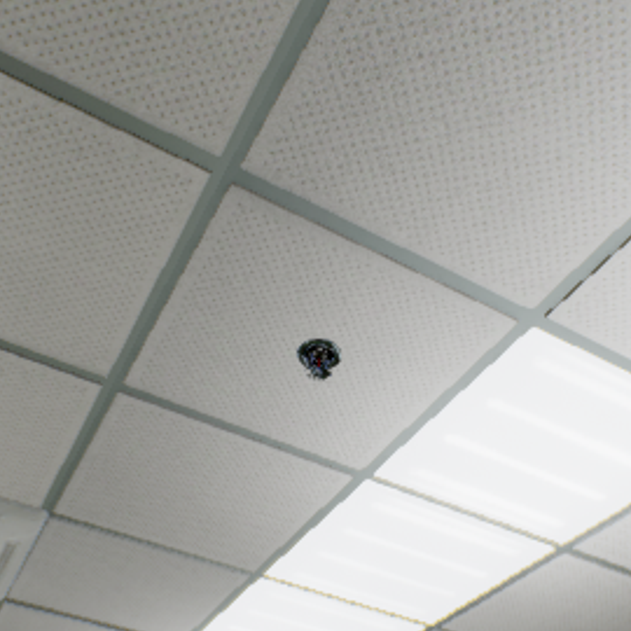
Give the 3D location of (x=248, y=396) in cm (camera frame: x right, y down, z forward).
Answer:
(-22, 28, 259)

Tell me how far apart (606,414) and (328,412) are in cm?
96

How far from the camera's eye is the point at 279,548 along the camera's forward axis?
334 centimetres

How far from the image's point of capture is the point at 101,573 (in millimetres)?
3614

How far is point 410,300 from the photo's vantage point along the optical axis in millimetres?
2218

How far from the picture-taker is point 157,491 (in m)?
3.06

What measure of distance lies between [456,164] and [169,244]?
0.83m

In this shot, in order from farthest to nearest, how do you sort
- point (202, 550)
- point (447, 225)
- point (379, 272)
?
1. point (202, 550)
2. point (379, 272)
3. point (447, 225)

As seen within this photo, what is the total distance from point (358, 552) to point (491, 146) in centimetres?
209

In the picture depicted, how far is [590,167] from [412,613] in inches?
103

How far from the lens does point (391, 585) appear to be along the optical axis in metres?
3.49

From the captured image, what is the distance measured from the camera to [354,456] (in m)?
2.79

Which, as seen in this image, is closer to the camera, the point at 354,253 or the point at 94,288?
the point at 354,253

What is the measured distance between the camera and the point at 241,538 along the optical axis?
10.8ft

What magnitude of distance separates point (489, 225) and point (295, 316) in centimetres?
65

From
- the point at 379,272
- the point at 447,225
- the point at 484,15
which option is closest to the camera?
the point at 484,15

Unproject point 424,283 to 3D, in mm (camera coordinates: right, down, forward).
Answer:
(322, -89, 2169)

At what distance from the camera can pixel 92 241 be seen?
216 cm

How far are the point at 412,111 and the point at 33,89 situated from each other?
0.91m

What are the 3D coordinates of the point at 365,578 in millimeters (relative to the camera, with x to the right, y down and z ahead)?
(244, 1242, 3461)

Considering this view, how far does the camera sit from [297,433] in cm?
272

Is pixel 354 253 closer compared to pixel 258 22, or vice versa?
pixel 258 22

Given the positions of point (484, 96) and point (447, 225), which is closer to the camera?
point (484, 96)
